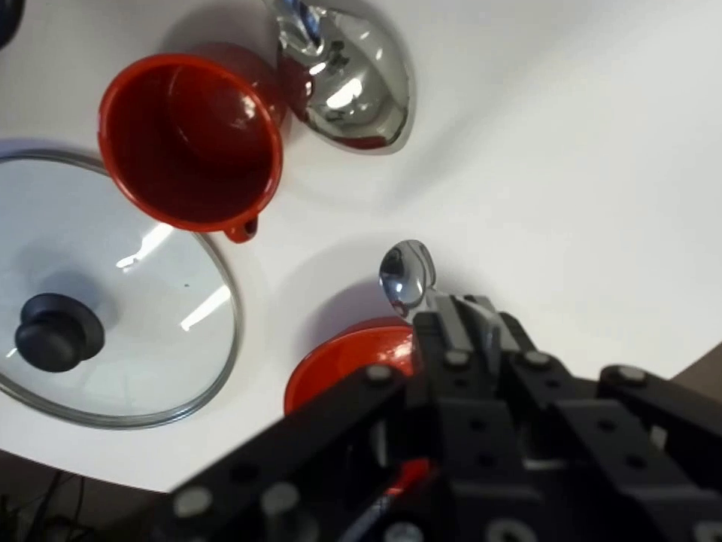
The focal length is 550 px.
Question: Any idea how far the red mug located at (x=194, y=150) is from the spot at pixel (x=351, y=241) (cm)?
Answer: 12.1 cm

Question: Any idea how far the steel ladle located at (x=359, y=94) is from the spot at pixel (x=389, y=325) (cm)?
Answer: 14.8 cm

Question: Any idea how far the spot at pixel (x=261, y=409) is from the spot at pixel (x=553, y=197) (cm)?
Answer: 29.8 cm

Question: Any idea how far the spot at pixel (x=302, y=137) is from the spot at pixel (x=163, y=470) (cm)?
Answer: 36.0 cm

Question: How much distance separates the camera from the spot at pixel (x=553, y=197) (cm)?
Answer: 37.3 cm

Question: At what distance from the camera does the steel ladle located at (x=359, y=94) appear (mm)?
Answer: 328 mm

